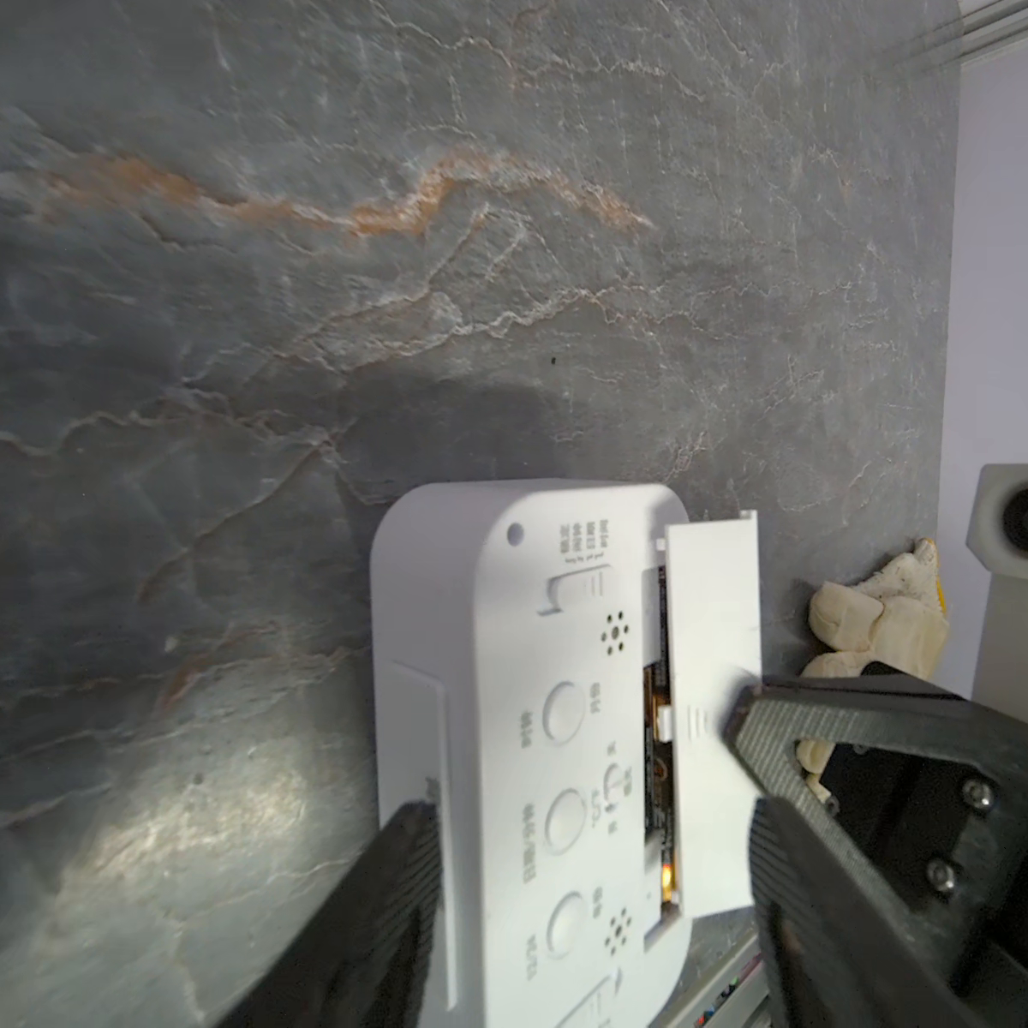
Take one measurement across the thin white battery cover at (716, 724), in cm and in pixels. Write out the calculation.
Real size ≈ 8.8 cm
Endpoints: (710, 522), (722, 911)
Apparent size = √((722 − 710)² + (911 − 522)²) = 389 px
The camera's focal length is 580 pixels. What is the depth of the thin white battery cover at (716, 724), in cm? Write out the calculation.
Distance = focal length × real size ÷ apparent size = 580 × 8.8 ÷ 389 = 13.1 cm
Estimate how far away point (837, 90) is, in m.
0.347
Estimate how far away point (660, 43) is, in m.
0.216
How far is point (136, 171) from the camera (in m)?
0.105
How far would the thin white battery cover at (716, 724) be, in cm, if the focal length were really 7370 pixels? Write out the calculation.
Distance = focal length × real size ÷ apparent size = 7370 × 8.8 ÷ 389 = 166.7 cm
